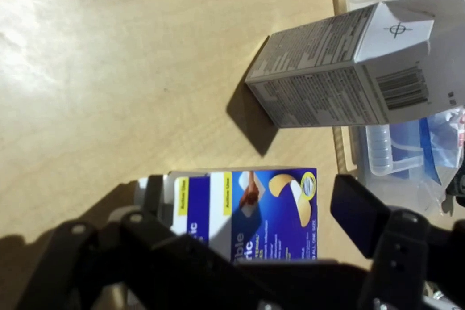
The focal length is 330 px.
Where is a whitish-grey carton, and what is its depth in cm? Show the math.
Location: (312, 77)
Endpoints: (353, 10), (364, 124)
Apparent size = √((364 - 353)² + (124 - 10)²) = 115 px
True size ≈ 6.7 cm
Distance from the camera = focal length × true size / apparent size = 330 × 6.7 / 115 = 19.2 cm
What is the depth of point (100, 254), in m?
0.101
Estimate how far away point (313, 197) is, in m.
0.213
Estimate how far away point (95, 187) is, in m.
0.158
